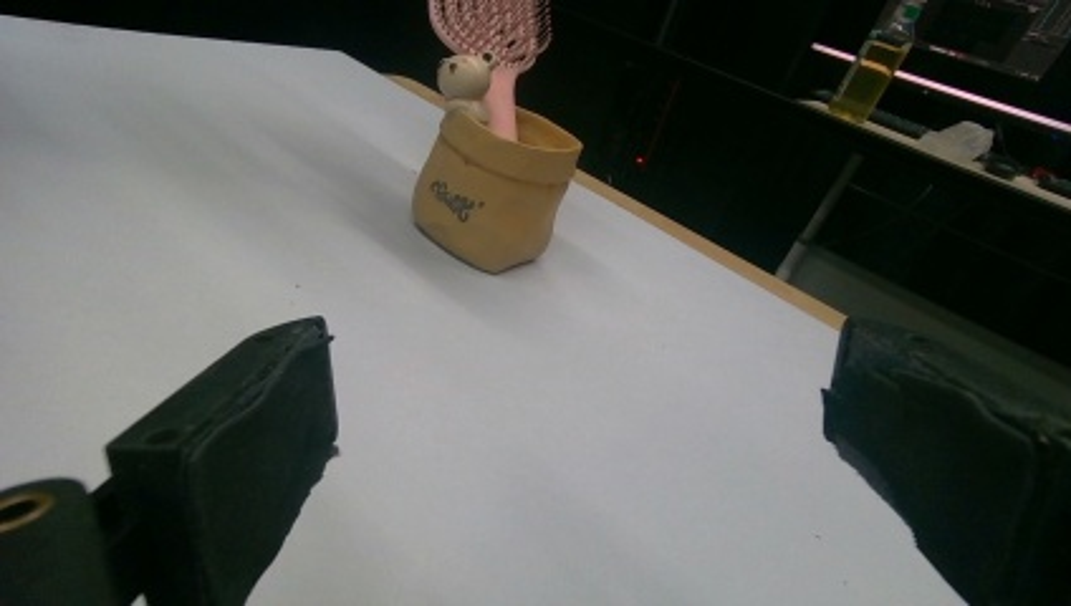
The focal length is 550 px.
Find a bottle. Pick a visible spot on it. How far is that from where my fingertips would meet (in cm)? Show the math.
Where the fingertips would meet: at (577, 335), depth ≈ 11.2 cm
Bottle: at (887, 44), depth ≈ 104.9 cm
Ahead = object depth - fingertip depth = 104.9 - 11.2 = 93.7 cm
Right of the fingertips ≈ 67.2 cm
Down from the fingertips ≈ -50.5 cm
Distance = sqrt(ahead^2 + right^2 + down^2) = sqrt(93.7^2 + 67.2^2 + (-50.5)^2) = 125.9 cm
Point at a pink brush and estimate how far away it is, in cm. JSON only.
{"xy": [501, 29], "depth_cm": 32.2}
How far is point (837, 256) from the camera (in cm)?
155.5
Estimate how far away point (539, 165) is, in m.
0.281
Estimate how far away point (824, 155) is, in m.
1.482
